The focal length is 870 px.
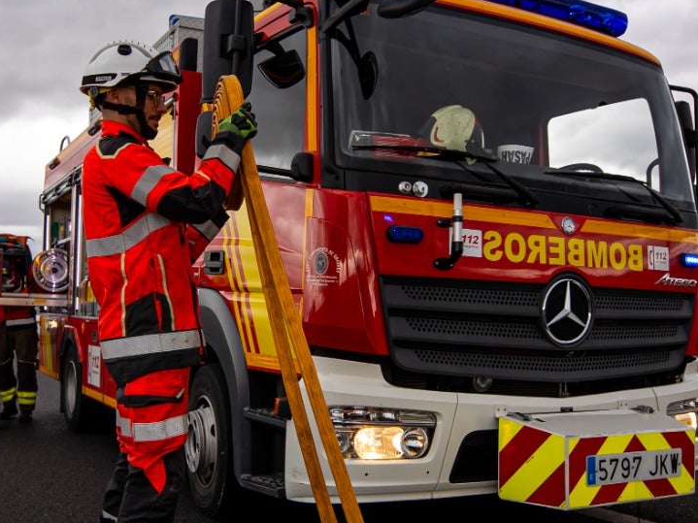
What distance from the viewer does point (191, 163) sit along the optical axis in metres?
3.39

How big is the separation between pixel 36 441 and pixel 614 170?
4.99 m

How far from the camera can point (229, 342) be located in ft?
12.8

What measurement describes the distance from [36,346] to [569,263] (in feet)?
19.9

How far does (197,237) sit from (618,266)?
5.92ft

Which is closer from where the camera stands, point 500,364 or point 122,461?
point 122,461

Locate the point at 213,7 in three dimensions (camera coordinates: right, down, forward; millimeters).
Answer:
(-468, -862, 2990)

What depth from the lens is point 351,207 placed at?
330 cm

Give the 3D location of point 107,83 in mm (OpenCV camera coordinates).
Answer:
(-816, -598, 2903)

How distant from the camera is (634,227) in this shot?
12.9 feet

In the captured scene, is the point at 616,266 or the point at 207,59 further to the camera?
the point at 616,266

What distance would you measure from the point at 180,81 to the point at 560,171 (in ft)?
5.80

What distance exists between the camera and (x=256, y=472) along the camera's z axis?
3619mm

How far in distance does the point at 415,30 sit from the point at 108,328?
190 centimetres

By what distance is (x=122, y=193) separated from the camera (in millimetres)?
2751

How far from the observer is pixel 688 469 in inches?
144

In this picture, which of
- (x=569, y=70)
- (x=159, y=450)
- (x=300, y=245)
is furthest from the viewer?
(x=569, y=70)

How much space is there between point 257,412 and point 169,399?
90 centimetres

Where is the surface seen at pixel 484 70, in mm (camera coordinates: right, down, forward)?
(588, -841, 4019)

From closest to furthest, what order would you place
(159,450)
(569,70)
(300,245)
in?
(159,450)
(300,245)
(569,70)

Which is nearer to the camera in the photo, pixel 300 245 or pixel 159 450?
pixel 159 450

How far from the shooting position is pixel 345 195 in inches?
131

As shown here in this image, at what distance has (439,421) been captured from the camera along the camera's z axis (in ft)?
10.8
